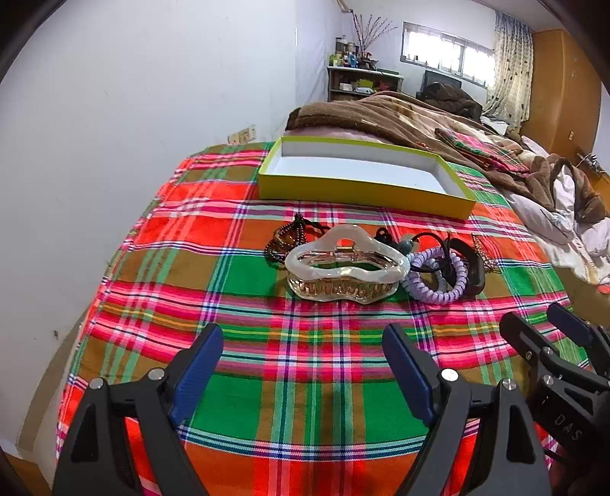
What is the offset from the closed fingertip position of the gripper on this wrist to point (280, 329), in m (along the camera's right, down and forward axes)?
(-0.015, 0.013, 0.033)

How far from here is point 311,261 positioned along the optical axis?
0.178 metres

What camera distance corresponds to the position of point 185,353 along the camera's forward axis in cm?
8.2

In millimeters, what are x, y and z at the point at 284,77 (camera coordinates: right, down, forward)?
(-119, -1285, 1255)

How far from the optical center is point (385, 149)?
0.343 m

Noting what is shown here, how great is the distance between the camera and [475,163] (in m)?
0.538

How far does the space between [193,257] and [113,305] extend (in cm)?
9.7

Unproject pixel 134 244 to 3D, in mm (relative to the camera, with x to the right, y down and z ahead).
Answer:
(-194, -21, 223)

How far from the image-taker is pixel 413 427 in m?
0.109

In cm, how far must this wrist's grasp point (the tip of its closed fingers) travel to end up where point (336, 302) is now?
5.6

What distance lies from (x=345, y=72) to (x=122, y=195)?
7.653 feet

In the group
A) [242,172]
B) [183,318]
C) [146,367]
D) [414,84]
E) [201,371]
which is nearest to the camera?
[201,371]

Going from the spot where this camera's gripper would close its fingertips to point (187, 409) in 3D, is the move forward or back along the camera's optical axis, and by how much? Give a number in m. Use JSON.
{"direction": "back", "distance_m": 0.067}

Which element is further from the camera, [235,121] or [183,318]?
[235,121]

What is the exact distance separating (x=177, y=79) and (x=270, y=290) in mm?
1021

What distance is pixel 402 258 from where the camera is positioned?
0.166 m

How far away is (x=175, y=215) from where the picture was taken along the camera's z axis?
249mm

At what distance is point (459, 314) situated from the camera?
0.164 m

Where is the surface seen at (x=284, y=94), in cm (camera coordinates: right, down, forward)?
(-11.6, -119.4, 134.8)

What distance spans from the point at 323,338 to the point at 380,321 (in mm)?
46

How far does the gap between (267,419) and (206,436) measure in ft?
0.134

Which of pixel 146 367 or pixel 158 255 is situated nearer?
pixel 146 367

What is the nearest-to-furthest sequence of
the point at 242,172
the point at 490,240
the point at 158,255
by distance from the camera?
the point at 158,255, the point at 490,240, the point at 242,172

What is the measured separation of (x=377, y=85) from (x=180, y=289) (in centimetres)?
258.3

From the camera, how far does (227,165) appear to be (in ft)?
1.129

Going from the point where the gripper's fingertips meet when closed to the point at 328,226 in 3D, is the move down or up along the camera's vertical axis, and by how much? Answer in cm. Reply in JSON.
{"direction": "up", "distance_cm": 7.0}

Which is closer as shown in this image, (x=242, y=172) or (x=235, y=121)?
(x=242, y=172)
